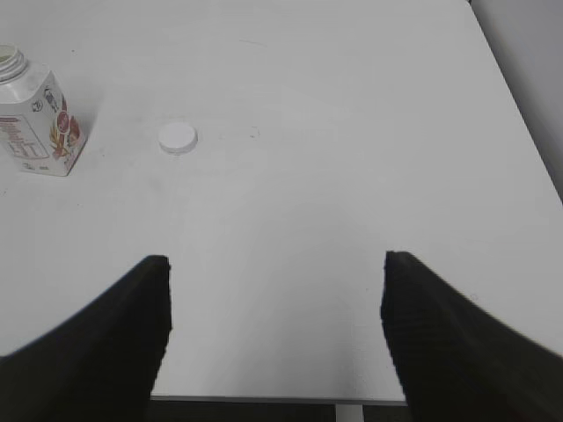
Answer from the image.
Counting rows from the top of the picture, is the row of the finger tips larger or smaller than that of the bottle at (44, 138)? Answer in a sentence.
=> The row number is larger for the finger tips.
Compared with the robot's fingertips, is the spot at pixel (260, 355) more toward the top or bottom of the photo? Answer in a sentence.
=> The spot at pixel (260, 355) is closer to the bottom edge than the robot's fingertips.
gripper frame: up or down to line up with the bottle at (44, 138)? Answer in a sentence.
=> To aim directly at the bottle at (44, 138), the end effector must shift, in its own frame, down.
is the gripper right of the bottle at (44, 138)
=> Yes
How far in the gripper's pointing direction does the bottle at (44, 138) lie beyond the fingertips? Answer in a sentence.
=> Measured along the approach axis, the fingertips are short of the bottle at (44, 138) by 0.287 meters.
